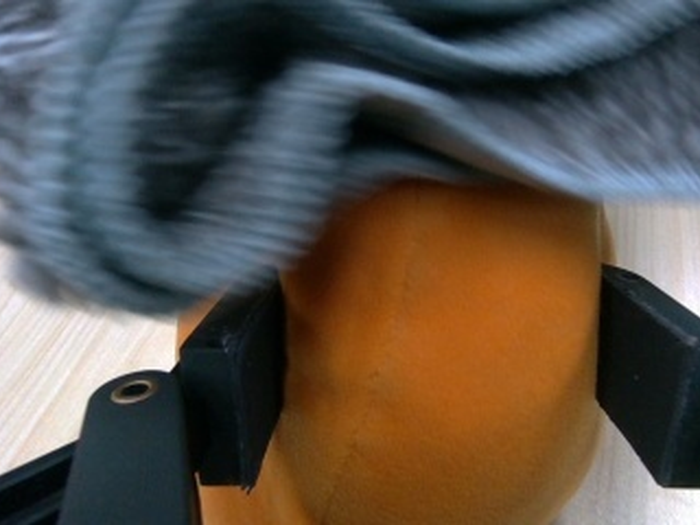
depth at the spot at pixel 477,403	8.0cm.
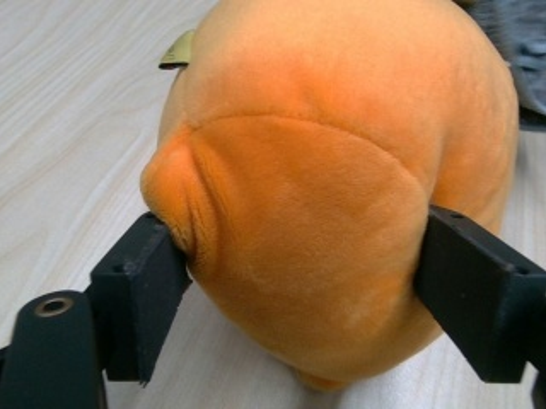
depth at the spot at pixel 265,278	8.3cm.
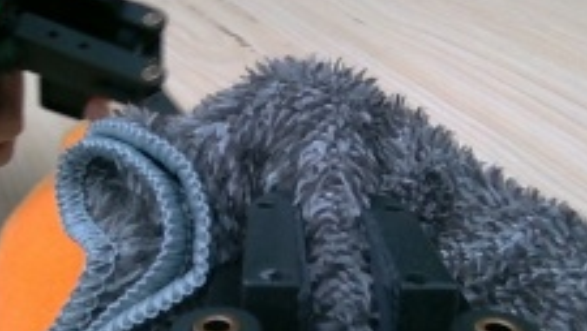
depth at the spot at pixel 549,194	27.5cm.
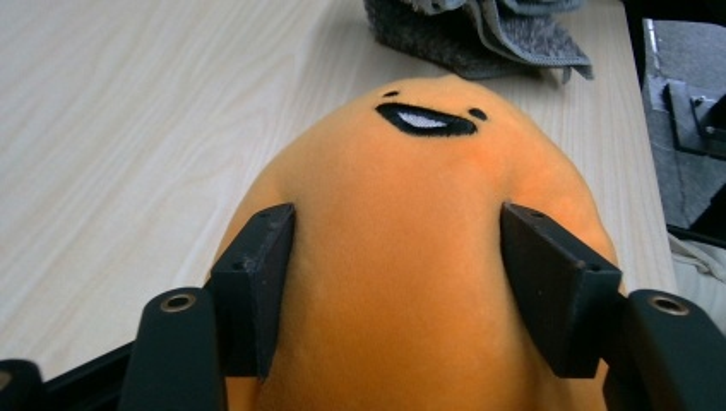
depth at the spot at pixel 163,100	23.6cm.
